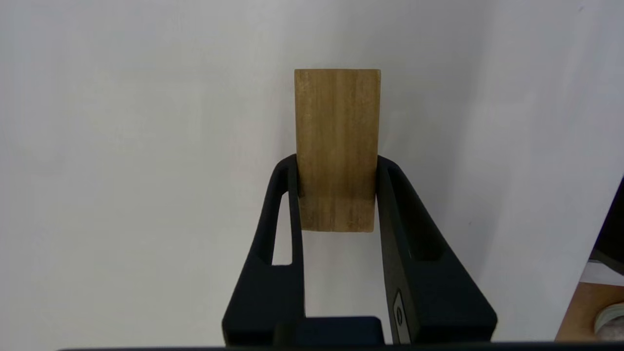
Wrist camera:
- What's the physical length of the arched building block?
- 57 millimetres
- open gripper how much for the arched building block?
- 28 millimetres
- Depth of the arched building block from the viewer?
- 107 millimetres
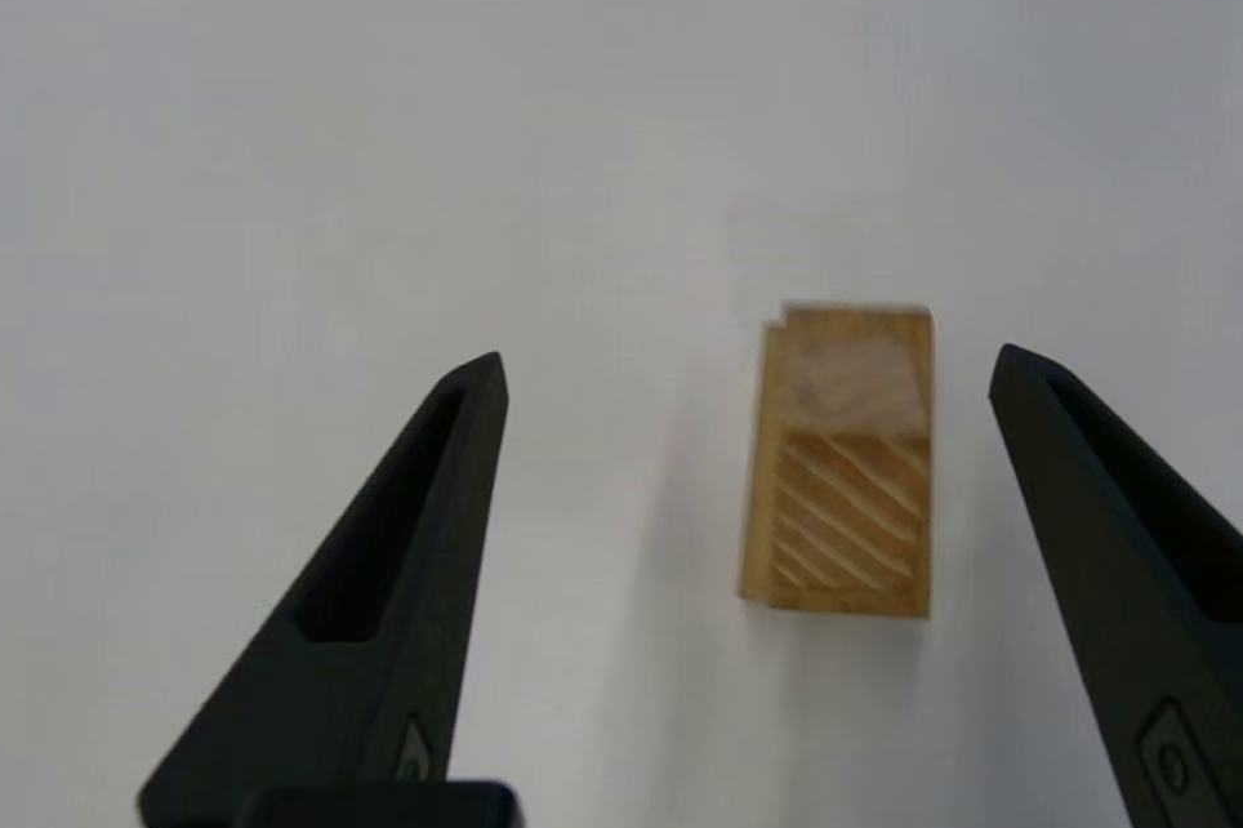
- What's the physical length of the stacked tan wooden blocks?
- 60 millimetres
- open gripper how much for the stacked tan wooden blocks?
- 35 millimetres
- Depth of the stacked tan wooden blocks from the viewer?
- 161 millimetres
